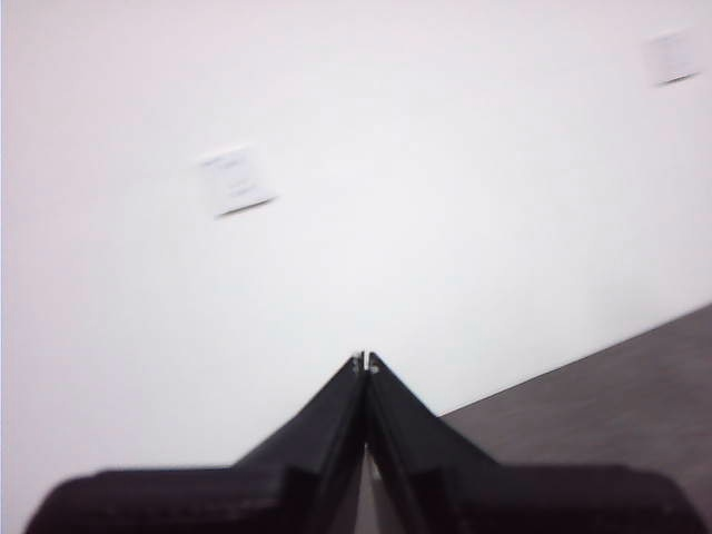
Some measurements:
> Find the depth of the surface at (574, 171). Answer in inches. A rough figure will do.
It's about 37 inches away.
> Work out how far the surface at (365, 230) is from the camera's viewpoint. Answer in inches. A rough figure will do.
Somewhere near 34 inches.
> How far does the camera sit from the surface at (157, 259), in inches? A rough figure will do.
Approximately 31 inches.
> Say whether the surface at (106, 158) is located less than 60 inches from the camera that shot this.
yes
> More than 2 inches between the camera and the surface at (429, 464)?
yes
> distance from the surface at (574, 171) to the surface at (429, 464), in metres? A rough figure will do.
That's roughly 0.96 metres.
